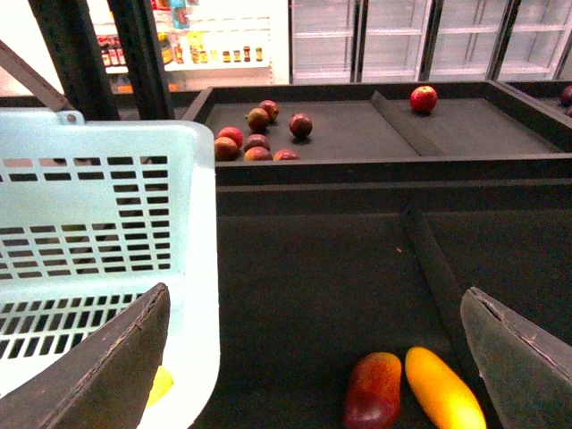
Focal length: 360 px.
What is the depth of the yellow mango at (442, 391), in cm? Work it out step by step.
Actual size ≈ 6.3 cm
Edges: (422, 407), (461, 378)
Apparent size = sqrt((461 - 422)^2 + (407 - 378)^2) = 49 px
Depth = focal length * actual size / apparent size = 360 * 6.3 / 49 = 46.3 cm
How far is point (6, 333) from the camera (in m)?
0.391
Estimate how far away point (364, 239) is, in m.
0.750
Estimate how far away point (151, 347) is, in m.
0.088
